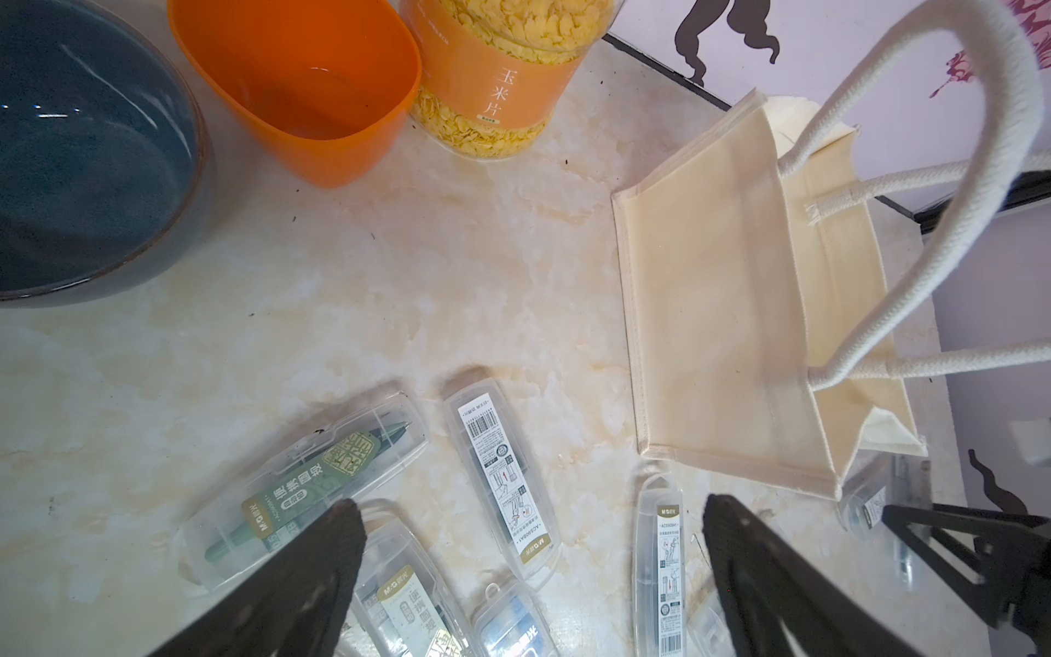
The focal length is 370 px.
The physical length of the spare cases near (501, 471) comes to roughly 0.142 m.
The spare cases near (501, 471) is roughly 0.044 m across.
